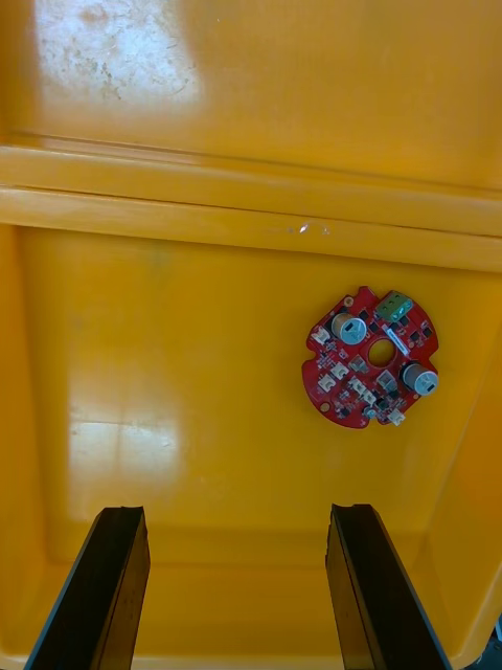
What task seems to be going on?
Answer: The gripper seems to be about to pick a circuit board out of a bin.
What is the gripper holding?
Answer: Nothing, it's open and empty.
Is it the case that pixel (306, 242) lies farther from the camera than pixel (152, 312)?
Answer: No
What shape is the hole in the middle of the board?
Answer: The hole in the middle of the board is round.
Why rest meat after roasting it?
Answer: Resting lets the juices settle back through the meat, so less runs out when it's cut.
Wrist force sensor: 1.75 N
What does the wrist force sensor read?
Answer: 1.75 N
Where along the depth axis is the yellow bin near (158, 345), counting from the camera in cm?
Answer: 25.6 cm
